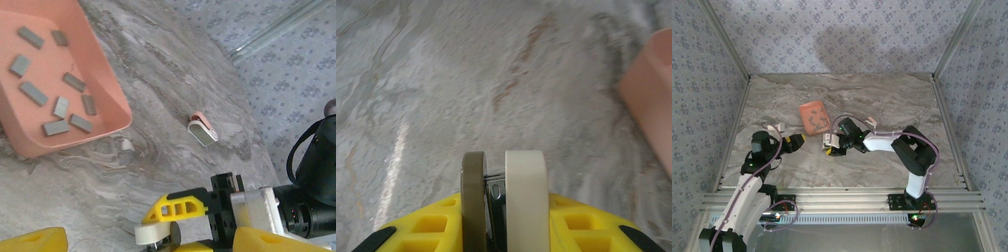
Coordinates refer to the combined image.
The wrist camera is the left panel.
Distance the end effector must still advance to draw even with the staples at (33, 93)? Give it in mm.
176 mm
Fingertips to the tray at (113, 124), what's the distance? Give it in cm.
22.0 cm
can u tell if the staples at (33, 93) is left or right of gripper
left
